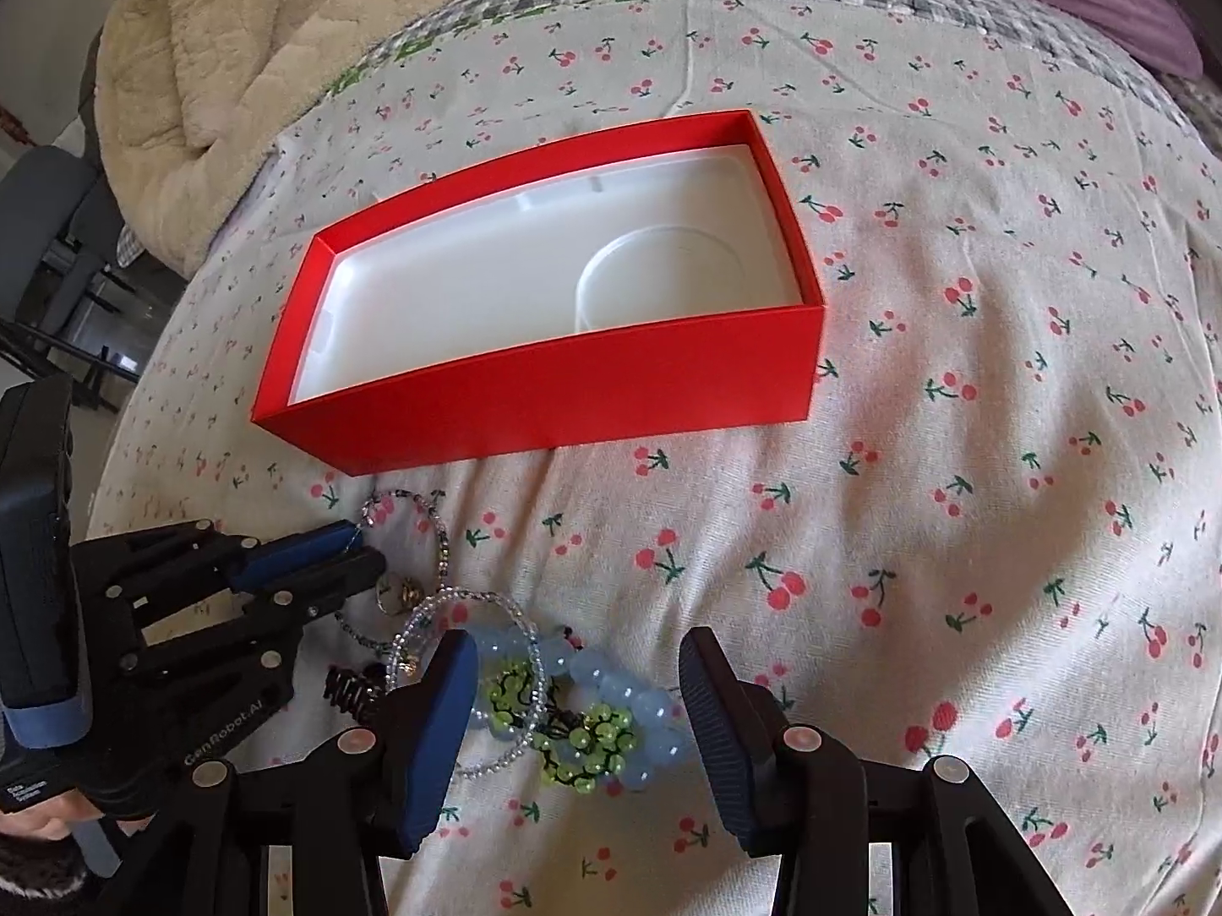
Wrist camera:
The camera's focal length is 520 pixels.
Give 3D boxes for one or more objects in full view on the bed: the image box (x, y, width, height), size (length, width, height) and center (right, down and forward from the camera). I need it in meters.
red box: [251, 111, 574, 364], [0.182, 0.102, 0.054], [-0.030, -0.056, 0.169] m

